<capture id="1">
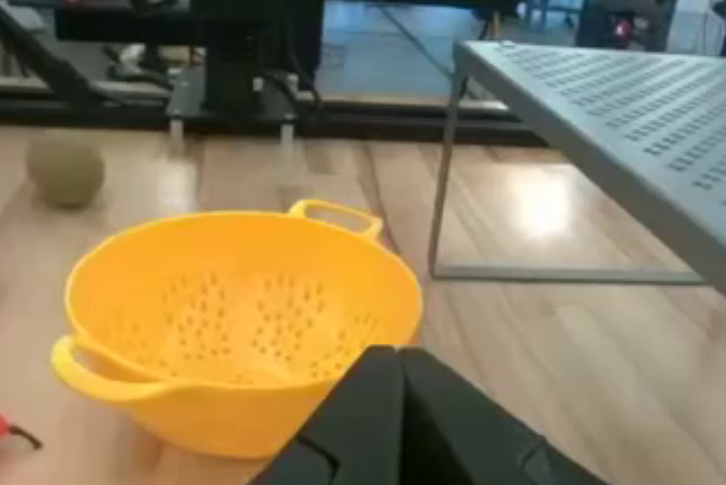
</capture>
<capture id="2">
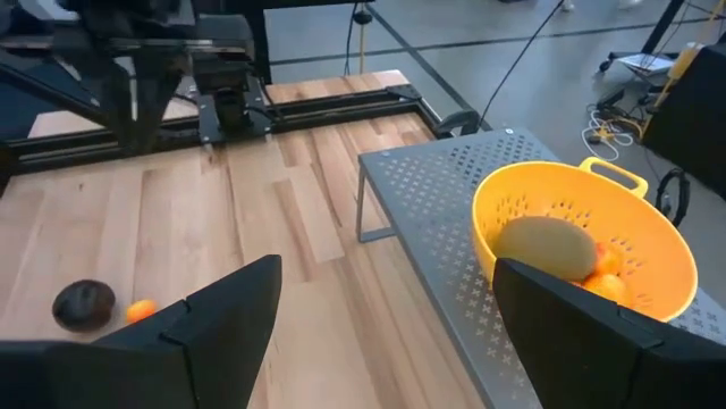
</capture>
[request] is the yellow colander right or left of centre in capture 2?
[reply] Right
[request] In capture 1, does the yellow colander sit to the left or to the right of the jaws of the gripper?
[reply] Left
